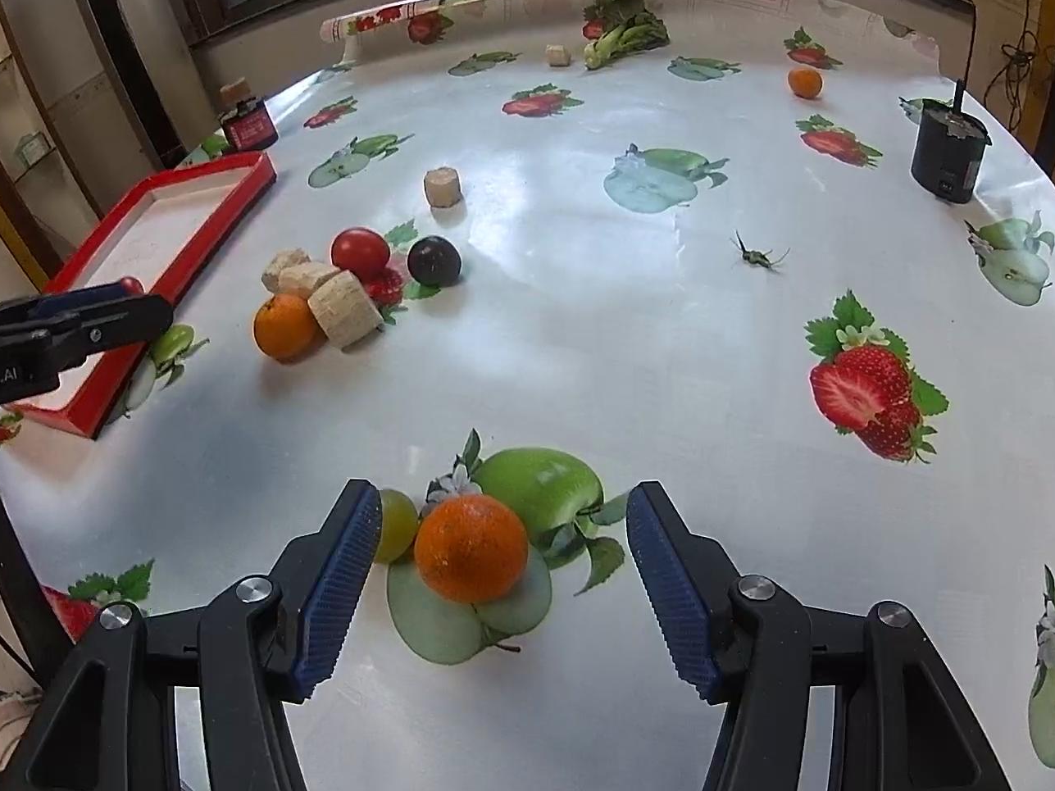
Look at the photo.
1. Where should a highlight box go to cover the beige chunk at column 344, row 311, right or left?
left
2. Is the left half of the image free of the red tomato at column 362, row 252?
no
